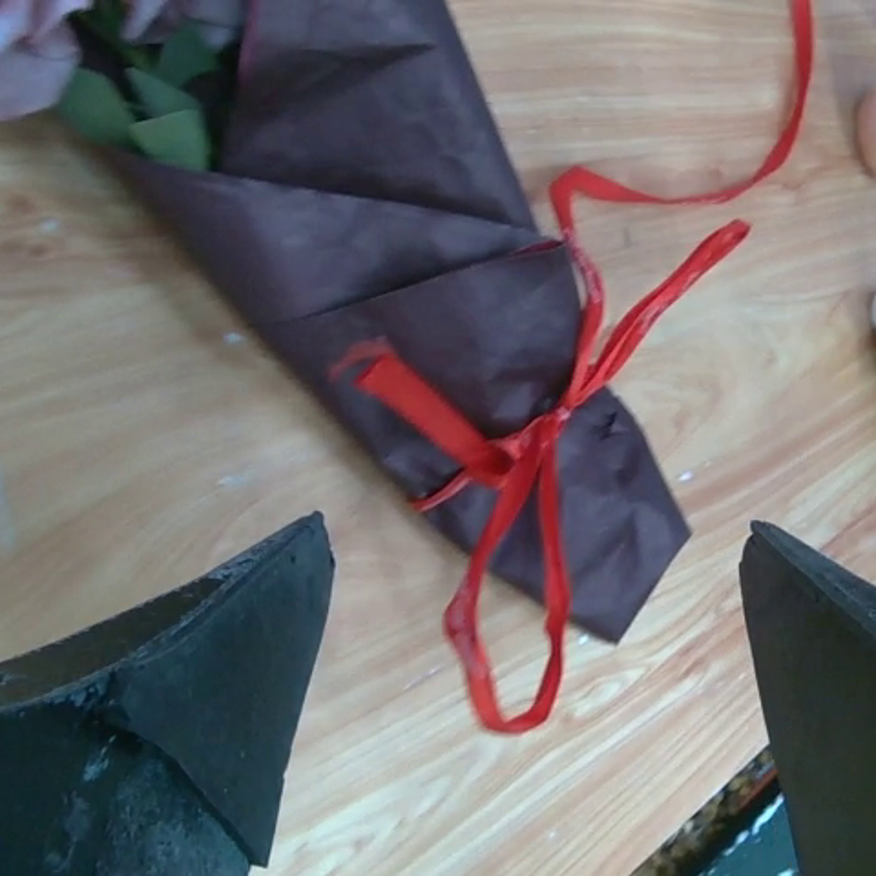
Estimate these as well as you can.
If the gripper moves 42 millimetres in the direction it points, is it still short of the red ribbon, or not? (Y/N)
Y
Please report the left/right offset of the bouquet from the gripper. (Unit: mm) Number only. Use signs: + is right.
-60
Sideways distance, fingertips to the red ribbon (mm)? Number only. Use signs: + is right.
-11
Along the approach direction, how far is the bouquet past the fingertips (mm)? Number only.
96
